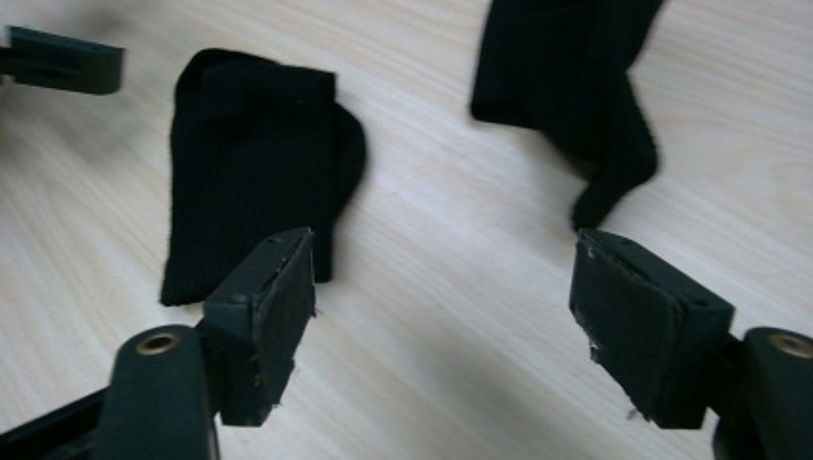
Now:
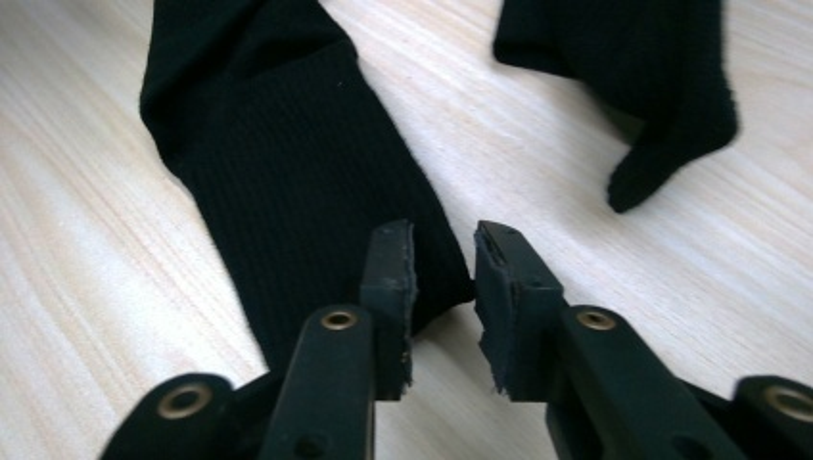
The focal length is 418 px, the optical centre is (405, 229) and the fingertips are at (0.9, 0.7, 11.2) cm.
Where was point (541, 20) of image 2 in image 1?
[506, 84]
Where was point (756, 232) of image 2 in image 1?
[693, 246]
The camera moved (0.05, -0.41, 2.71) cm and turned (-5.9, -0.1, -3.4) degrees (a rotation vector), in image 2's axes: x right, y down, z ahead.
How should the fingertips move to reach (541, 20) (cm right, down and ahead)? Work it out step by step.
Match in image 1: (506, 84)
Lens distortion: small
With the camera's turn undone = (506, 84) rotated by (5.9, 0.1, 3.4) degrees = (521, 40)
Parallax in x = 521 - 541 = -20 px
Pixels from centre = 521 - 405 = 116 px
Depth = (focal length * move right - pixels from centre * move ahead) / parallax = (418 * 0.05 - 116 * 2.71) / (-20) = (20.9 - 314.36) / (-20) = -293.46 / (-20) = 14.7 cm
Right of the camera = (x - centre x) * depth / focal length = (541 - 405) * 14.7 / 418 = 4.8 cm
Down from the camera = (y - centre y) * depth / focal length = (20 - 229) * 14.7 / 418 = -7.3 cm
Offset = (right, down, depth) - fingertips = (4.8, -7.3, 14.7) - (0.9, 0.7, 11.2) = (3.9, -8.0, 3.5) cm
Between the fingers? no
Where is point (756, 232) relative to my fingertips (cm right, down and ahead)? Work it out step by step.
Match in image 1: (693, 246)
Lens distortion: small
With the camera's turn undone = (693, 246) rotated by (5.9, 0.1, 3.4) degrees = (694, 220)
Parallax in x = 694 - 756 = -62 px
Pixels from centre = 694 - 405 = 289 px
Depth = (focal length * move right - pixels from centre * move ahead) / parallax = (418 * 0.05 - 289 * 2.71) / (-62) = (20.9 - 783.19) / (-62) = -762.29 / (-62) = 12.3 cm
Right of the camera = (x - centre x) * depth / focal length = (756 - 405) * 12.3 / 418 = 10.3 cm
Down from the camera = (y - centre y) * depth / focal length = (232 - 229) * 12.3 / 418 = 0.1 cm
Offset = (right, down, depth) - fingertips = (10.3, 0.1, 12.3) - (0.9, 0.7, 11.2) = (9.4, -0.6, 1.1) cm
Between the fingers? no
